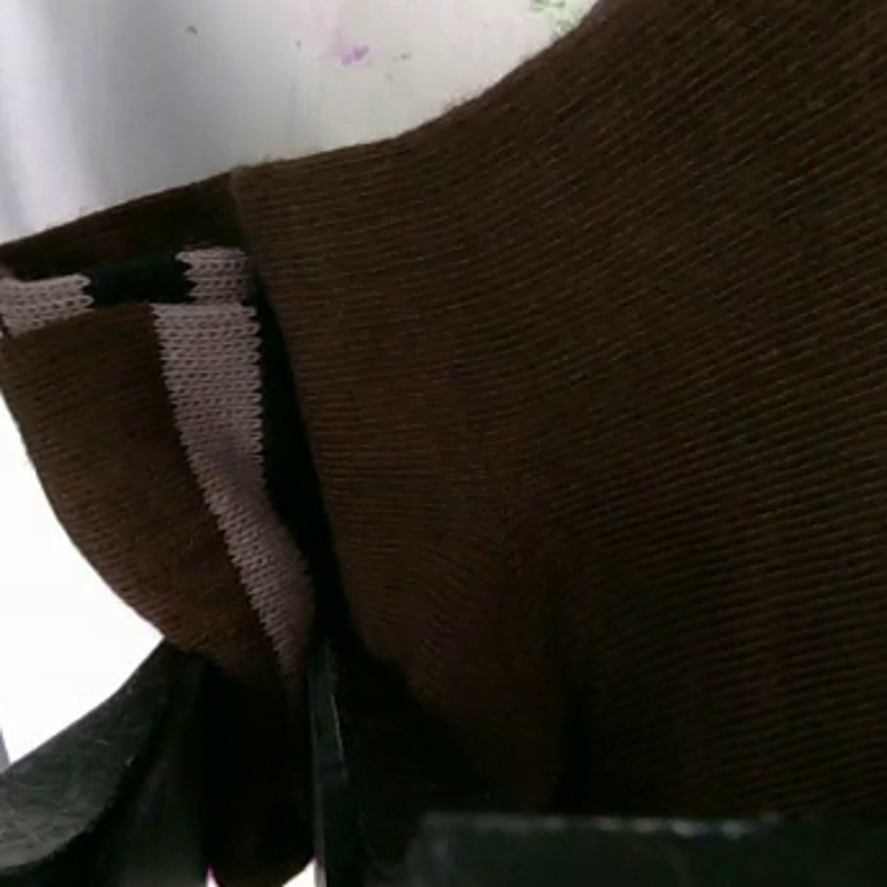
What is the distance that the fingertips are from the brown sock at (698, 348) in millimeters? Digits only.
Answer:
80
